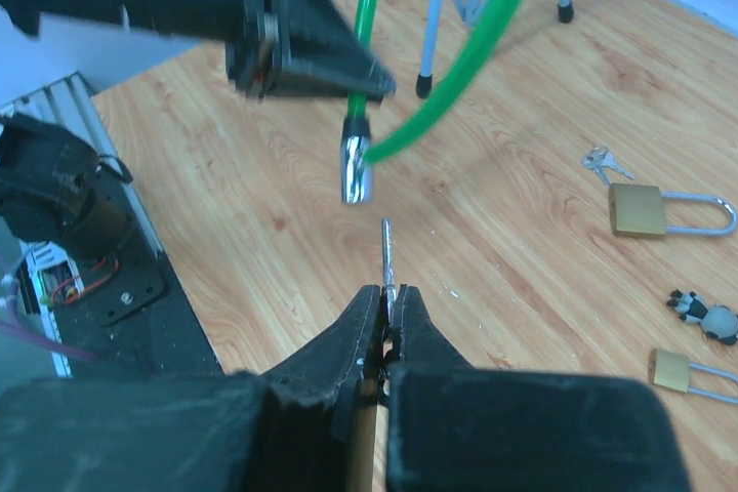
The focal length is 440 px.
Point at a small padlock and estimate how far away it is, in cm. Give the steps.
Location: (639, 220)
Edge pixels: (610, 209), (737, 216)
Span in pixels = √((737 − 610)² + (216 − 209)²) = 127 px
Real span ≈ 12.3 cm
Distance from the camera = focal length × real span ÷ span in pixels = 440 × 12.3 ÷ 127 = 42.6 cm
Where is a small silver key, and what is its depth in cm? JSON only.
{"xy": [599, 161], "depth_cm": 46.8}
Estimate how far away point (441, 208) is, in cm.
46.0
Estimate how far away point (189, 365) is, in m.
0.399
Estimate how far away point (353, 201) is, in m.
0.279
